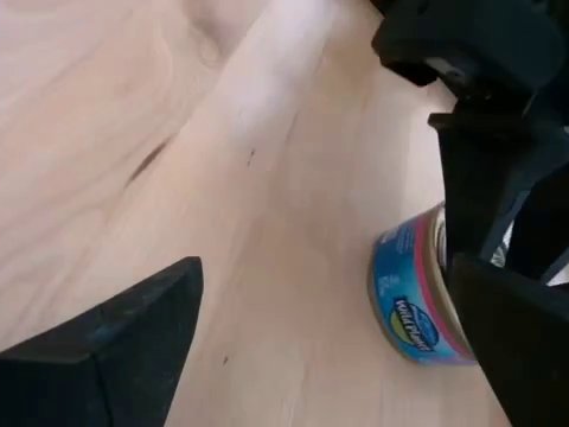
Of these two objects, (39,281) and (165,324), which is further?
(39,281)

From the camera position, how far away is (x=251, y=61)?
21.0cm

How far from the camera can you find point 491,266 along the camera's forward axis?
93 millimetres

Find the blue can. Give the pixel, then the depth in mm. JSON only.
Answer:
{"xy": [409, 294], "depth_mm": 182}

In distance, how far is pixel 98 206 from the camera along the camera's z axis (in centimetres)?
13.0

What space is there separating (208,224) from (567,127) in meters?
0.143

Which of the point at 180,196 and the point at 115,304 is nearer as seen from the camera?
the point at 115,304

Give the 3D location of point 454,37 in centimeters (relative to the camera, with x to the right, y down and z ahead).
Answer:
(5.2, -5.4, 11.8)

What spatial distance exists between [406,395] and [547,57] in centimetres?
15.7

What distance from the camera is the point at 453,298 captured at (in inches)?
4.10

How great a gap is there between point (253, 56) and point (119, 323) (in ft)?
0.587

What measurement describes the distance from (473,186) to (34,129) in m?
0.172

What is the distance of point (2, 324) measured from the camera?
0.335 ft

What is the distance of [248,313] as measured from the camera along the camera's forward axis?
0.494ft

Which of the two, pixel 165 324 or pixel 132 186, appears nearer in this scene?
pixel 165 324

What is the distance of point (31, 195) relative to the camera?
0.118 meters

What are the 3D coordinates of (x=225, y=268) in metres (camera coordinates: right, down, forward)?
(-0.023, 0.022, 0.152)

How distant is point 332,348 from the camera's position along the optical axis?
0.559 ft
